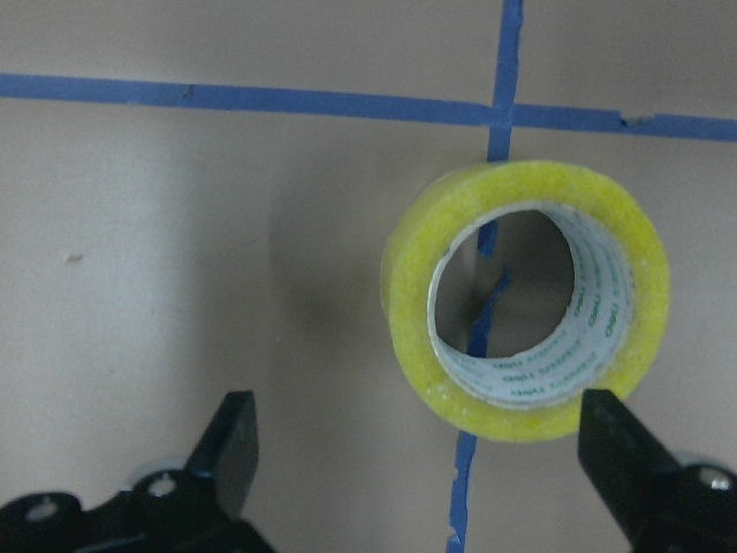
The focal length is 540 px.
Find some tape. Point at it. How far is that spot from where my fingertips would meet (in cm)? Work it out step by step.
Where the fingertips would meet: at (416, 406), depth ≈ 15.9 cm
Tape: at (523, 396), depth ≈ 22.5 cm
Forward = object depth - fingertip depth = 22.5 - 15.9 = 6.6 cm
Right of the fingertips ≈ 4.9 cm
Down from the fingertips ≈ 1.2 cm
Straight-line distance = √(forward² + right² + down²) = √(6.6² + 4.9² + 1.2²) = 8.3 cm
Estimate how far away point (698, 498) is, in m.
0.094
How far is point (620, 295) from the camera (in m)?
0.217
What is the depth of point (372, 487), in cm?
26.9
